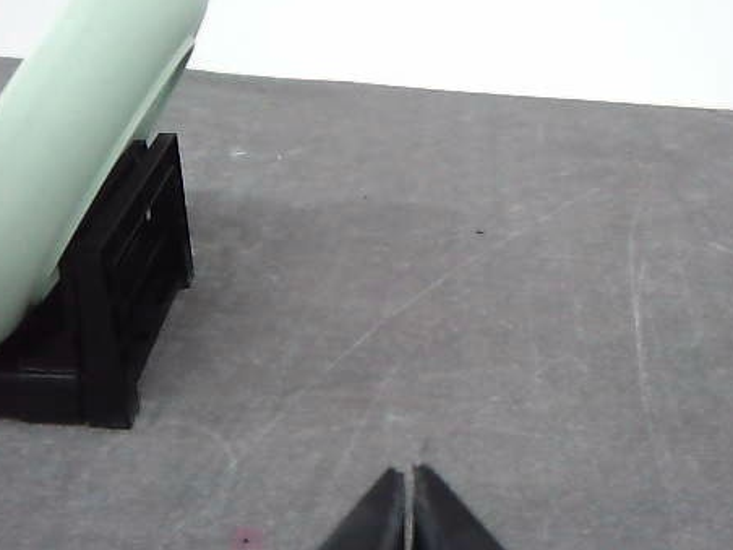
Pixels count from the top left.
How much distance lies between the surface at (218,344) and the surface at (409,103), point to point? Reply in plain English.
It comes to 38.1 centimetres.

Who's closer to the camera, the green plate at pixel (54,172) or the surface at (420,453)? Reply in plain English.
The green plate at pixel (54,172) is closer.

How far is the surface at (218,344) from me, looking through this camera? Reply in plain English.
34.2 centimetres from the camera.

